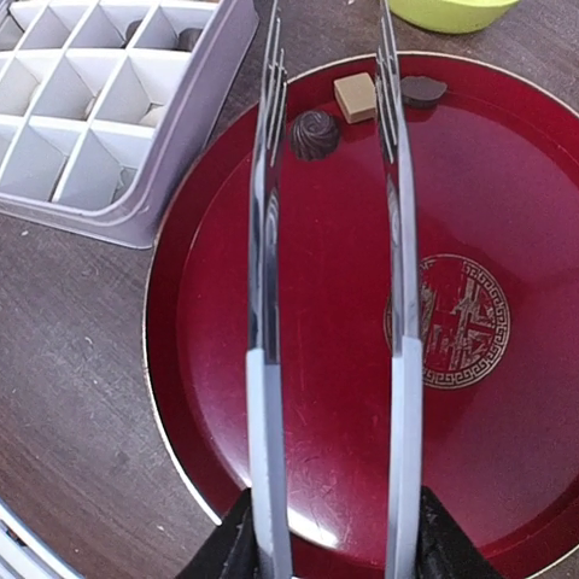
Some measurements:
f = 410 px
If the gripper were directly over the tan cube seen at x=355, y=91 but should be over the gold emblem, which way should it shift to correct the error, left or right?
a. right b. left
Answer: a.
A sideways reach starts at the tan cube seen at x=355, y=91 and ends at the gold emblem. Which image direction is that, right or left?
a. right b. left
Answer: a.
